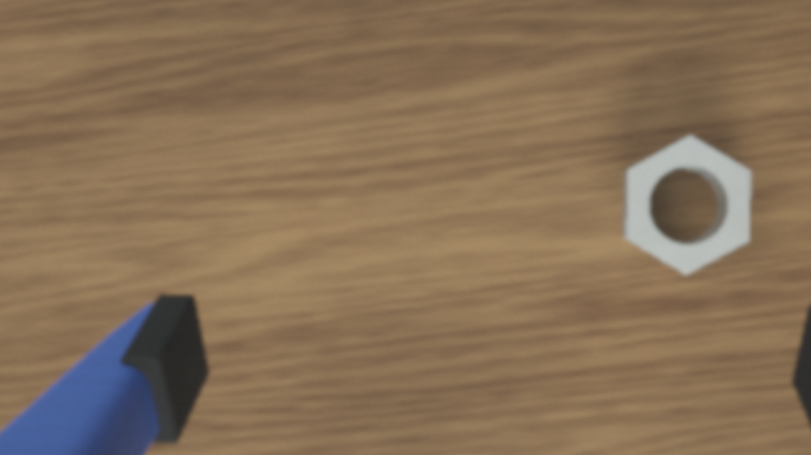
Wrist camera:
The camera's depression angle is 80 degrees.
